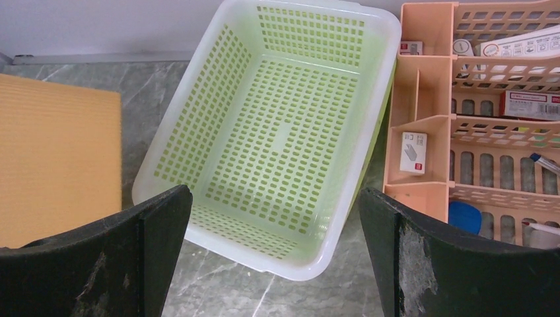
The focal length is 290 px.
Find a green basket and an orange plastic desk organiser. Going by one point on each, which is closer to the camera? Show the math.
Green basket: pixel (290, 99), depth ≈ 46.7 cm
Orange plastic desk organiser: pixel (462, 99), depth ≈ 41.5 cm
Comparison: 41.5 < 46.7
Closer to the camera: orange plastic desk organiser
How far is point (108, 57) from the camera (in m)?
0.600
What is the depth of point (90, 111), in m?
0.354
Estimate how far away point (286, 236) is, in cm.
40.3
